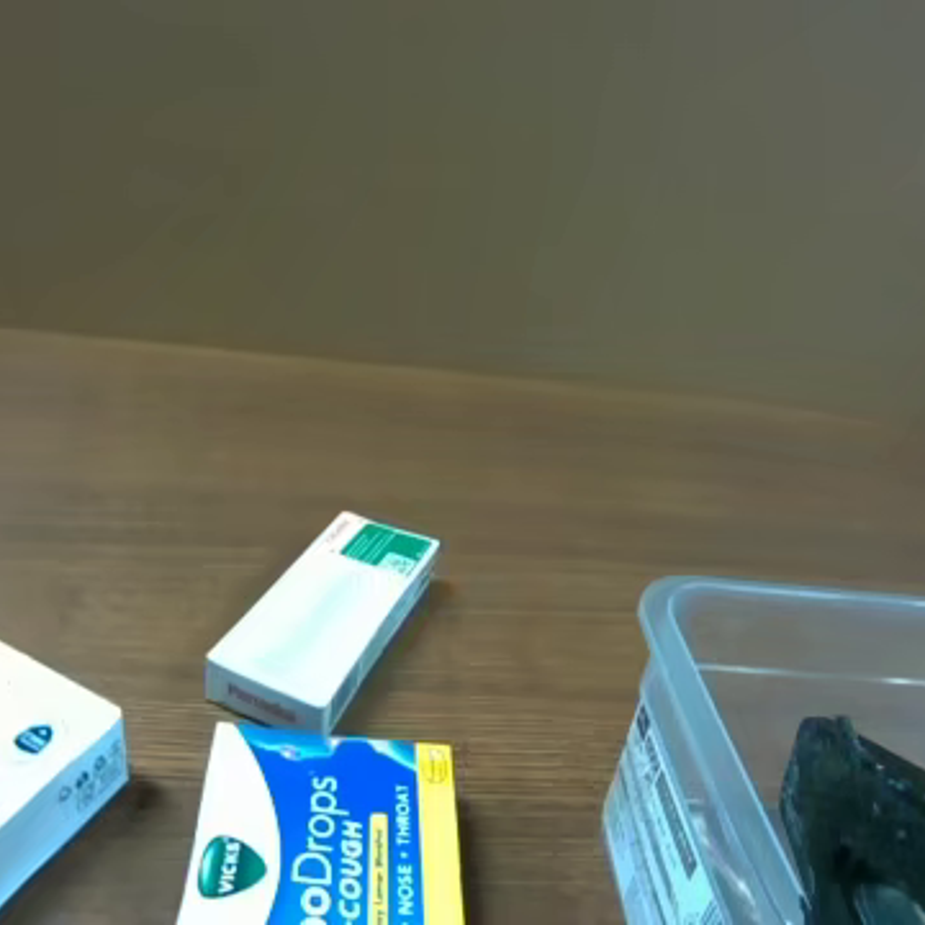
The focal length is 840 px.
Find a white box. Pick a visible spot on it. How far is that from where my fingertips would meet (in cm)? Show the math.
Where the fingertips would meet: at (382, 759), depth ≈ 9.5 cm
White box: at (289, 666), depth ≈ 30.5 cm
Ahead = object depth - fingertip depth = 30.5 - 9.5 = 21.0 cm
Right of the fingertips ≈ -3.6 cm
Down from the fingertips ≈ 4.0 cm
Straight-line distance = √(ahead² + right² + down²) = √(21.0² + (-3.6)² + 4.0²) = 21.7 cm
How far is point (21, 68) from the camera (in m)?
0.505
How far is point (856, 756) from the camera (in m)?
0.082
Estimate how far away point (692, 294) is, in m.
0.606
